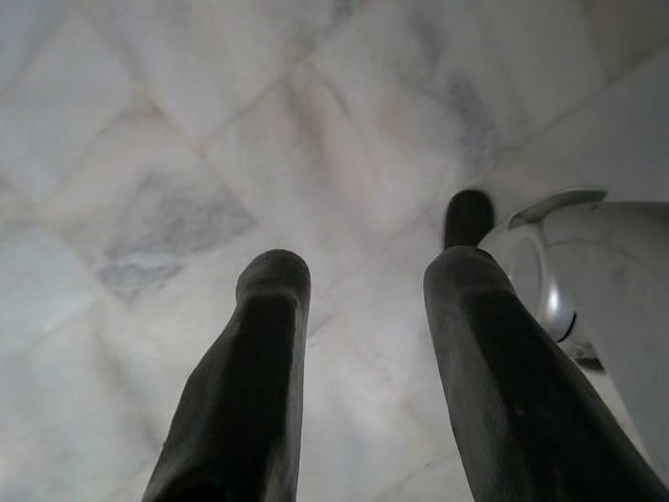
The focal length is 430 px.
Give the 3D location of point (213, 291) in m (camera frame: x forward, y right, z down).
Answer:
(0.629, -0.184, 0.061)

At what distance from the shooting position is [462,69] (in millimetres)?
573

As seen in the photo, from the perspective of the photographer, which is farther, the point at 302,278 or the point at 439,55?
the point at 439,55

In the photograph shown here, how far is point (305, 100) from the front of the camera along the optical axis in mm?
588

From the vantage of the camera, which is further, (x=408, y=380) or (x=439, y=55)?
(x=408, y=380)

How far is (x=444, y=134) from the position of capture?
58.4cm

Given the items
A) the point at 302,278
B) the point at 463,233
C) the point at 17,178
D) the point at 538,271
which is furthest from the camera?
the point at 17,178

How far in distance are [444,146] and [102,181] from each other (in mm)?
490

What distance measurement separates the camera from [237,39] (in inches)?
22.94

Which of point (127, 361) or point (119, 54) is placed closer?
point (119, 54)

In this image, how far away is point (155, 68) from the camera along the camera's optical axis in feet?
1.944

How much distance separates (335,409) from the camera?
2.107 feet

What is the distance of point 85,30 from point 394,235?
517 mm

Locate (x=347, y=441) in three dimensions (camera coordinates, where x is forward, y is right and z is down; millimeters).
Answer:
(647, 13, 291)

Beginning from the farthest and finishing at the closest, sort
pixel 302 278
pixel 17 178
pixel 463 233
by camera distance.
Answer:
pixel 17 178 → pixel 463 233 → pixel 302 278

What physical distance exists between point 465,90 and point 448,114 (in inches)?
1.50

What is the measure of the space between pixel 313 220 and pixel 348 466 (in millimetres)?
380

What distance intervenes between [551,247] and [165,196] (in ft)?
1.733

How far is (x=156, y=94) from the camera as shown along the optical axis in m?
0.597

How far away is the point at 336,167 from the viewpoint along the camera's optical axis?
0.598 m

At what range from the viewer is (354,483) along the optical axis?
65.5 centimetres

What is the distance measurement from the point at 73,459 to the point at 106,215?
0.394 meters

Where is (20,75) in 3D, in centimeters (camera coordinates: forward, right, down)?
(60.3, -45.1, -24.6)
